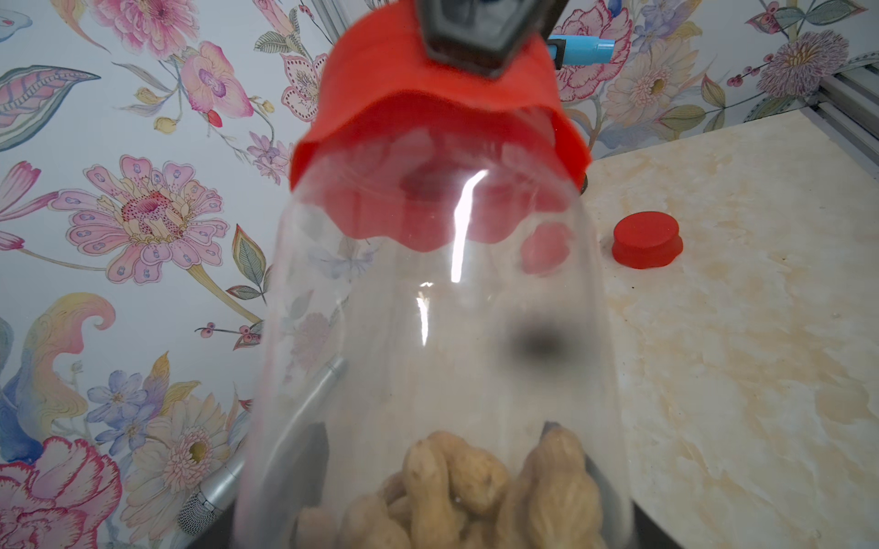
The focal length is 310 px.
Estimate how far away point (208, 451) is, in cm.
39.0
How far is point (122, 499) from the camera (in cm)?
32.3
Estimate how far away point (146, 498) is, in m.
0.338
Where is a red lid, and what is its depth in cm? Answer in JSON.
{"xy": [648, 244], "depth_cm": 35.4}
